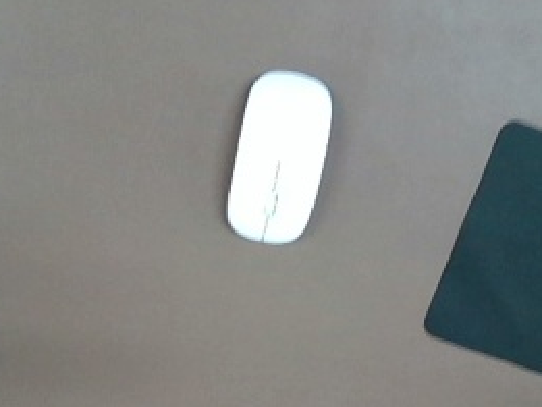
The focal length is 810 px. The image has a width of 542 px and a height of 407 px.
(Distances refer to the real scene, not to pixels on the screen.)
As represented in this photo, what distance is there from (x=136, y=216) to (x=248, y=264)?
0.084 metres

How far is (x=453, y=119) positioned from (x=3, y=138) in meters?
0.303

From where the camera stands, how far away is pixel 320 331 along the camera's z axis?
56.9 centimetres

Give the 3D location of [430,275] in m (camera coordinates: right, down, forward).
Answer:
(0.113, 0.052, 0.570)

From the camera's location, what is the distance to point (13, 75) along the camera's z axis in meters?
0.531

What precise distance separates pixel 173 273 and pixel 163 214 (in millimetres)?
41

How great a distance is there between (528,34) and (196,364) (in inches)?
12.62

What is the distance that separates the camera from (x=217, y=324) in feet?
1.845

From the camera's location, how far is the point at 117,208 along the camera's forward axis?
547 millimetres

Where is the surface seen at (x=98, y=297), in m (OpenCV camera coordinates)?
(-0.120, 0.066, 0.553)

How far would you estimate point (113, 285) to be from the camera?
55.3 cm

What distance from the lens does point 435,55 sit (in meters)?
0.553

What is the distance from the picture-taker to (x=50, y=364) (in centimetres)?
55.6

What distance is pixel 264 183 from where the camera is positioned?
53.9 cm

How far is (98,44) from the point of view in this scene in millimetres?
534

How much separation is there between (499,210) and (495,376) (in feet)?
0.403

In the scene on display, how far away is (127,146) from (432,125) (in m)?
0.207

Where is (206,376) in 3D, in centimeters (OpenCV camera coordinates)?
(-4.6, 12.4, 56.6)
